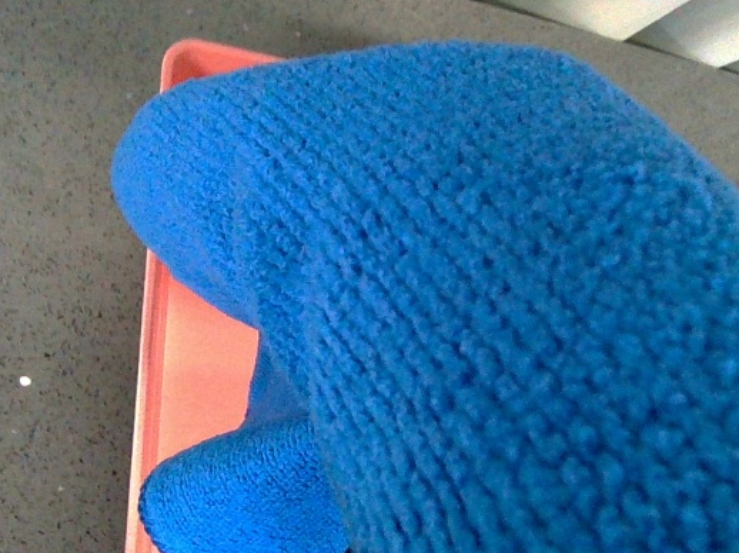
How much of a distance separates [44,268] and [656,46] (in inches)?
21.04

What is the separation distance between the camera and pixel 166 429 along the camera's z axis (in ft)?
1.097

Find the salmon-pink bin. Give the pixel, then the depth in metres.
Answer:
(190, 358), 0.345 metres

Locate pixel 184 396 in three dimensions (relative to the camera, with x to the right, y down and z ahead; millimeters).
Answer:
(-109, 71, 341)

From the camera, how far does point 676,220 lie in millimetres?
65

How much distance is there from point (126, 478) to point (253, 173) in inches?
11.74

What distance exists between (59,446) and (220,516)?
23.7 cm

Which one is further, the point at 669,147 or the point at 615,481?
the point at 669,147

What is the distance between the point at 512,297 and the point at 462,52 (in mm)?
44

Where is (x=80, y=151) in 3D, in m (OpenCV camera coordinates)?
(-0.168, -0.073, 0.336)

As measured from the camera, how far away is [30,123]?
0.329 m

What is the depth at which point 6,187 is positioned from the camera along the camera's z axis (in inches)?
12.61

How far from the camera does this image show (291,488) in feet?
0.371

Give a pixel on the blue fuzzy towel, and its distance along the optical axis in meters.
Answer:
(511, 329), 0.063 meters

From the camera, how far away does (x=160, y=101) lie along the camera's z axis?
0.106 m

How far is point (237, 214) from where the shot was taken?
0.084 meters

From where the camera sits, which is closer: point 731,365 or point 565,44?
point 731,365

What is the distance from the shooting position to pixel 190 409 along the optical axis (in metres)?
0.341

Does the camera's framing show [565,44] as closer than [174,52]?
No
